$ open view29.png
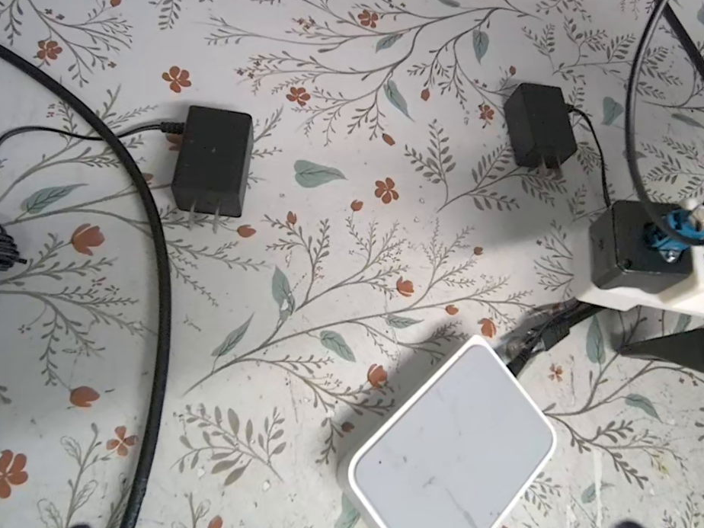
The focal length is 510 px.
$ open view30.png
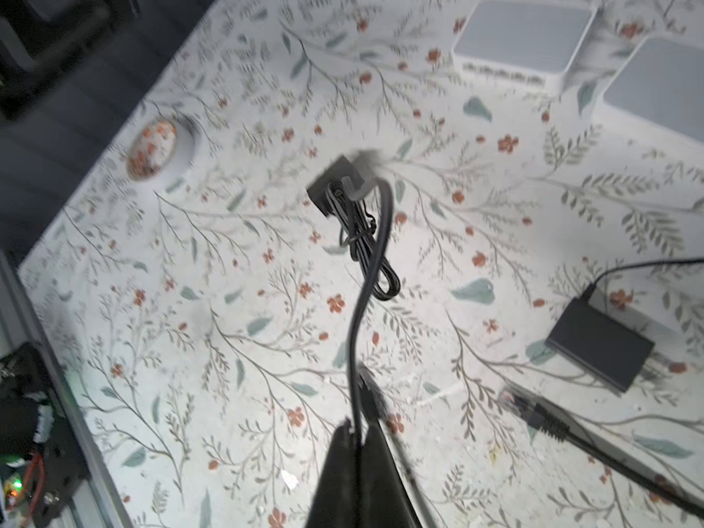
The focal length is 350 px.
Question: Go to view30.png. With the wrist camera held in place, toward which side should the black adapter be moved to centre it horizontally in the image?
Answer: left

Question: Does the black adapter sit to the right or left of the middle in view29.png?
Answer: left

